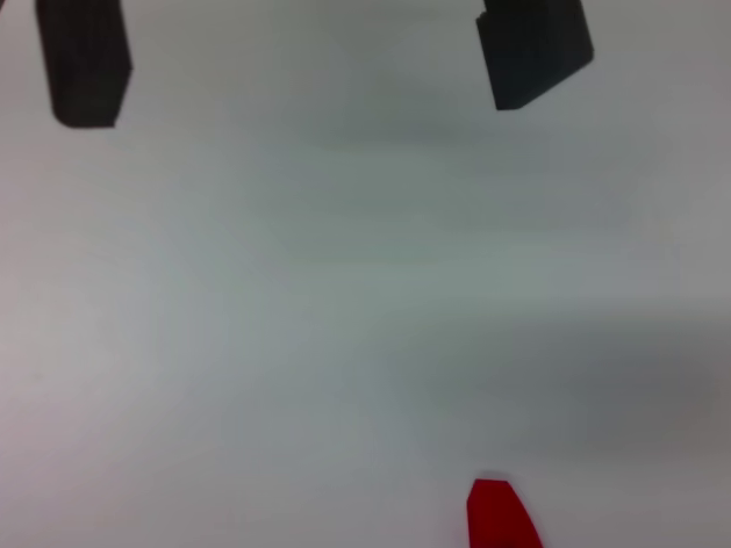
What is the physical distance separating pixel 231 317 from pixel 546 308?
11.3 cm

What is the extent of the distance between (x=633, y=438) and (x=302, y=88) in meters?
0.21

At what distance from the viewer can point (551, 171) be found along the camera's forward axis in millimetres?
303

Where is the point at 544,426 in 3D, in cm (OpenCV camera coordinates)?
(5.7, 4.9, 22.4)

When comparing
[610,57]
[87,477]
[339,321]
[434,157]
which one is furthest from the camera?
[610,57]

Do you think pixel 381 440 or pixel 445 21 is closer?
pixel 381 440

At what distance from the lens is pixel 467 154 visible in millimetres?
309

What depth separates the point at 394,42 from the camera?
36.4 centimetres

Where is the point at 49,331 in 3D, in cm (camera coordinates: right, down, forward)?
(-10.8, 2.0, 24.5)

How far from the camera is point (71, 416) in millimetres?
224

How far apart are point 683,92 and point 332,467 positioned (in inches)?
9.95

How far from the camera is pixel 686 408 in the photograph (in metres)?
0.23

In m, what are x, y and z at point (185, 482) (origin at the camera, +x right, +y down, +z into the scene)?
(-0.053, 0.062, 0.210)

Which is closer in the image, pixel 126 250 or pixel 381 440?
pixel 381 440

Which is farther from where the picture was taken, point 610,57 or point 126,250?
point 610,57

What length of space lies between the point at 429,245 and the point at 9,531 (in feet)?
0.55

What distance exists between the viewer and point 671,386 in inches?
9.23

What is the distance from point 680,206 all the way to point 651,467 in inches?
4.78

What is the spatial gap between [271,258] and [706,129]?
0.21m

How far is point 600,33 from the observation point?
373 mm

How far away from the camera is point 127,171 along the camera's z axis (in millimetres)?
298

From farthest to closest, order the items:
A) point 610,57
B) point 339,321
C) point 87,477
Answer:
1. point 610,57
2. point 339,321
3. point 87,477

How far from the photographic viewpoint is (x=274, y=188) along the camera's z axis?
0.29 meters
